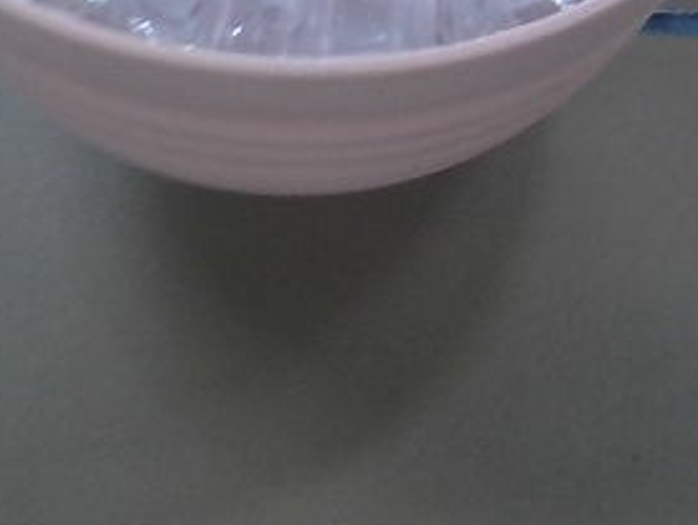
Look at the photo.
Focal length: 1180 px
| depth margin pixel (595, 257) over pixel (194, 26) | 2.0 inches |
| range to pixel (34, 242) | 11.3 inches |
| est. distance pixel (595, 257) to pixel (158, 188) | 4.3 inches |
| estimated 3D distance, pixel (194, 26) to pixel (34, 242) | 3.0 inches |
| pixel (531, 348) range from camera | 10.9 inches |
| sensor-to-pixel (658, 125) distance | 12.4 inches |
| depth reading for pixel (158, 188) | 11.6 inches |
